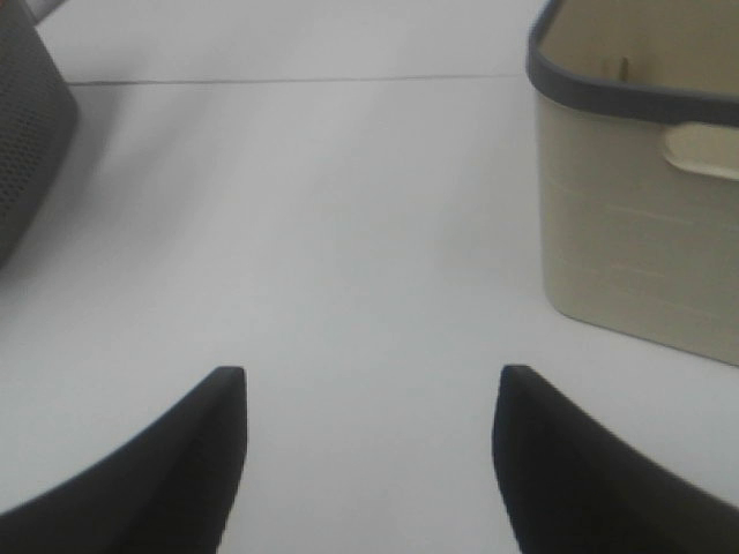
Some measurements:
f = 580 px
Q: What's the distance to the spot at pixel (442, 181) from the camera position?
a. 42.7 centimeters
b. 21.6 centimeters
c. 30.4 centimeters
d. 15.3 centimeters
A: a
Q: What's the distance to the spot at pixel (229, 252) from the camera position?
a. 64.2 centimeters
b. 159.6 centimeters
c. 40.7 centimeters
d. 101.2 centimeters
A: c
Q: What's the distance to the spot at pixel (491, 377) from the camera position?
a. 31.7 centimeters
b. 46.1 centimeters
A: a
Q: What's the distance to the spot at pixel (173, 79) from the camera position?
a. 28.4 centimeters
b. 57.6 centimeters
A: b
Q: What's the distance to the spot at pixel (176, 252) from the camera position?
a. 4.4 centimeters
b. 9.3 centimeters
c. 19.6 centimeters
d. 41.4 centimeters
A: d
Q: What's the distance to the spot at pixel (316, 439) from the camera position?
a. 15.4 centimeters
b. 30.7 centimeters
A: b
